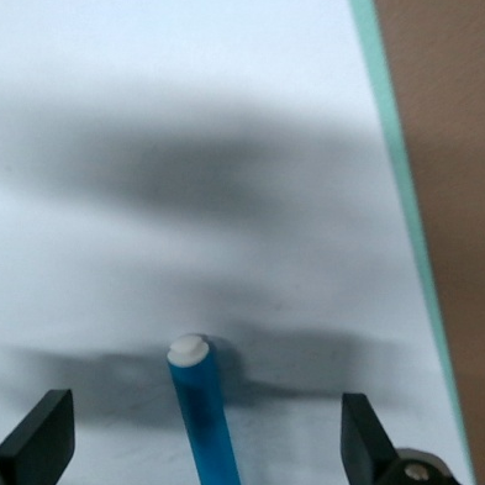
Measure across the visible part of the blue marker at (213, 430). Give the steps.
Physical size ≈ 1.5 cm
Opposite edges: (188, 436), (228, 428)
Size in pixels = sqrt((228 - 188)^2 + (436 - 428)^2) = 41 px
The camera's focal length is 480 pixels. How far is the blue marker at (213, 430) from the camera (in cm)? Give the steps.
Depth = focal length * physical size / size in pixels = 480 * 1.5 / 41 = 17.6 cm
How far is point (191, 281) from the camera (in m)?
0.17
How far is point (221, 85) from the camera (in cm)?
15.9
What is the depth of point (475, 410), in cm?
19.2
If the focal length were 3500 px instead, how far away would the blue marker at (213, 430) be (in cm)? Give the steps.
Depth = focal length * physical size / size in pixels = 3500 * 1.5 / 41 = 128.0 cm
